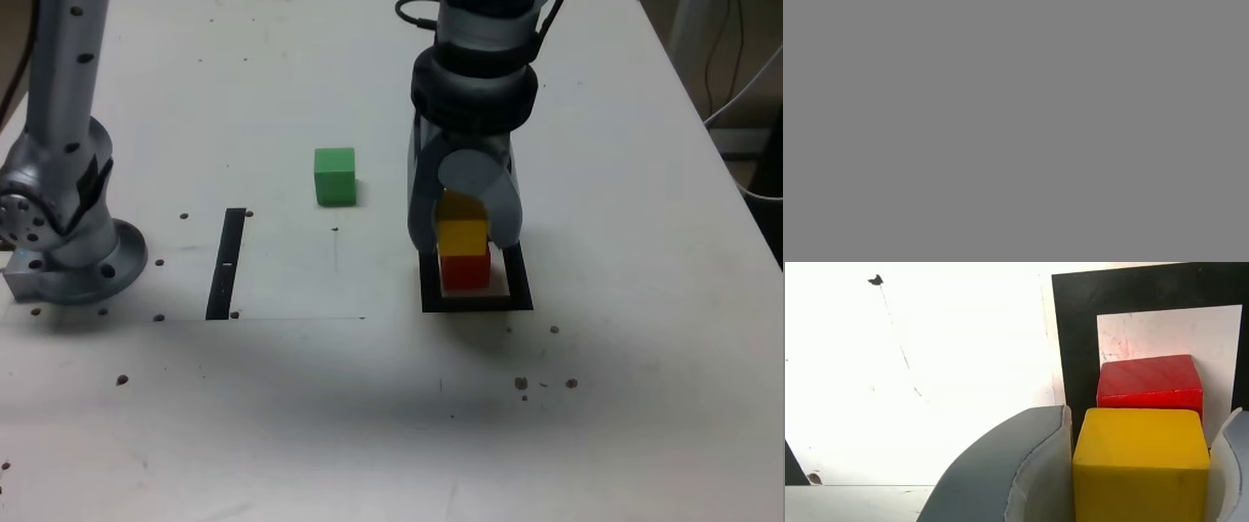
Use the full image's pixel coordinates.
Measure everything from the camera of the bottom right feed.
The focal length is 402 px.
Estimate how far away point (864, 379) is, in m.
0.206
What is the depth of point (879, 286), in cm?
18.1
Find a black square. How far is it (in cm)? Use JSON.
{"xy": [1175, 284], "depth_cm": 16.6}
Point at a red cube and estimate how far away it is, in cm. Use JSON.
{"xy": [1151, 384], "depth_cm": 15.8}
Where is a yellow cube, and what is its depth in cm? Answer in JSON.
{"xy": [1143, 482], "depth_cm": 11.9}
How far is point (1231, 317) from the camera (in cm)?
16.9
